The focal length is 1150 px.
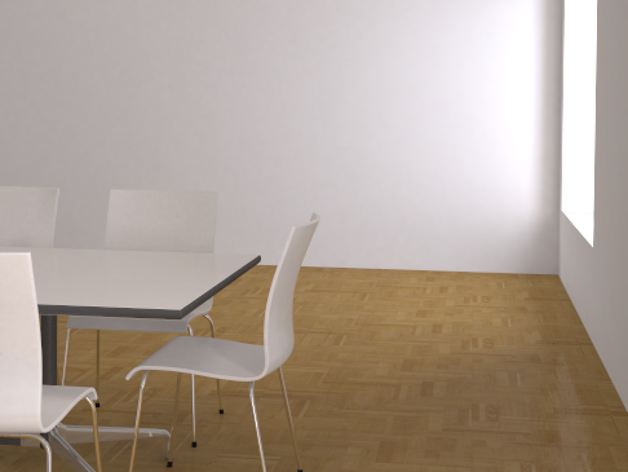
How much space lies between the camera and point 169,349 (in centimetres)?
385

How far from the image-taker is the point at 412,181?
9089 millimetres

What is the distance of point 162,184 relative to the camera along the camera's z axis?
30.7ft

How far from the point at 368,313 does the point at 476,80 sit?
2.57 meters

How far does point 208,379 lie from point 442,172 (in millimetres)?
4051

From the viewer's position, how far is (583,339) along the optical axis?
6538 mm

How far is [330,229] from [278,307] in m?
5.61

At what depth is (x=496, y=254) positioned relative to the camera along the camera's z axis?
9059mm

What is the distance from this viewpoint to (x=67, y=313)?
10.7 ft

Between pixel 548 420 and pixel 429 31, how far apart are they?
471 cm

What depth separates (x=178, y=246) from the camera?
15.8 ft

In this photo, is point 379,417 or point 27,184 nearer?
point 379,417

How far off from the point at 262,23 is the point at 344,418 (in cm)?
495

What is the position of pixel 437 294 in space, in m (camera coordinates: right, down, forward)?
(0.85, 0.40, 8.02)

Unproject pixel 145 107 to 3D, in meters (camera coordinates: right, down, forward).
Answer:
(-1.38, -1.05, 9.32)

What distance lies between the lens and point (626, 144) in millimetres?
5073

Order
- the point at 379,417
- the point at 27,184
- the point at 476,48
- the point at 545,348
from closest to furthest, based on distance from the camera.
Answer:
the point at 379,417 → the point at 545,348 → the point at 476,48 → the point at 27,184

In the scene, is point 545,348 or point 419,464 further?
point 545,348

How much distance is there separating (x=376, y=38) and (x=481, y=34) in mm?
820

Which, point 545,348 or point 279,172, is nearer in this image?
point 545,348

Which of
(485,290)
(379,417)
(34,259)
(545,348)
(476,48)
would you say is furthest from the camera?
(476,48)

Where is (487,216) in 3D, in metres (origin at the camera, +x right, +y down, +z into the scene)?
(1.36, -0.16, 9.04)

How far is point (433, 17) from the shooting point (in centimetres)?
892
